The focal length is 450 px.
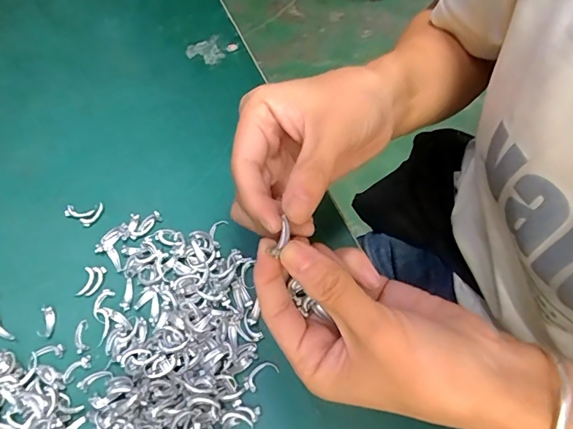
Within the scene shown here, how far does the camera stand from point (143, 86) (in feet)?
1.290

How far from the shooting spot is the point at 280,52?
4.795ft

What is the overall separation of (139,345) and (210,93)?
0.697 feet

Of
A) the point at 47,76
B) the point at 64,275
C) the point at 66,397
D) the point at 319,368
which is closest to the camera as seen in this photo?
the point at 319,368

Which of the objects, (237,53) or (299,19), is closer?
(237,53)

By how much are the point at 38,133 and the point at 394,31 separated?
145.5cm

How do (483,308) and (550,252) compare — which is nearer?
(550,252)

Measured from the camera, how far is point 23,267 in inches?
12.58

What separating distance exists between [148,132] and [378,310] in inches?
10.20

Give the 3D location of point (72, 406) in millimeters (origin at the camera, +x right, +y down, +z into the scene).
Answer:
(-129, 116, 272)

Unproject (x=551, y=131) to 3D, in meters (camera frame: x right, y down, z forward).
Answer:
(0.138, -0.043, 0.234)

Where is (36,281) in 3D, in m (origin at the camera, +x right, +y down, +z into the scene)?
(-0.175, 0.047, 0.314)

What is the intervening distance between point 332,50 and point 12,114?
1.268 meters

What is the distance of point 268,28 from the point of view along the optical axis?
1.499m

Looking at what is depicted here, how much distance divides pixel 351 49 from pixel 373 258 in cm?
122.8

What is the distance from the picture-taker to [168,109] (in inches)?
14.76

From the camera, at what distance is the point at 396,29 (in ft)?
5.163

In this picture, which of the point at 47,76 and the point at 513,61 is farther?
the point at 47,76

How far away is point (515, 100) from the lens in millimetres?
256

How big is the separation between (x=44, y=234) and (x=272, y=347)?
188 millimetres

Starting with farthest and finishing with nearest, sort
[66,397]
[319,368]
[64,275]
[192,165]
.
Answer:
[192,165]
[64,275]
[66,397]
[319,368]

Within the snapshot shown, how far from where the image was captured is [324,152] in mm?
211

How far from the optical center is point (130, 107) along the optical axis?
380 mm
